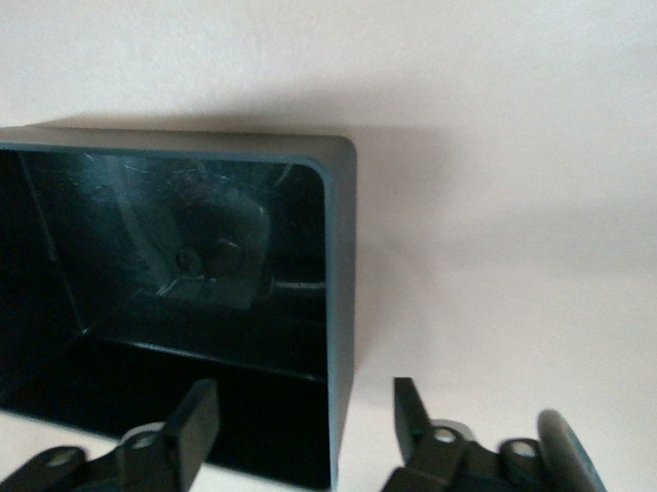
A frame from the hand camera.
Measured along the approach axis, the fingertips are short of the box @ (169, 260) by 176mm.
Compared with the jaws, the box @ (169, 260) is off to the left.
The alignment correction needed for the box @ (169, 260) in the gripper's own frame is 124mm left and 29mm up.
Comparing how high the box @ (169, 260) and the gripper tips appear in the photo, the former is higher.
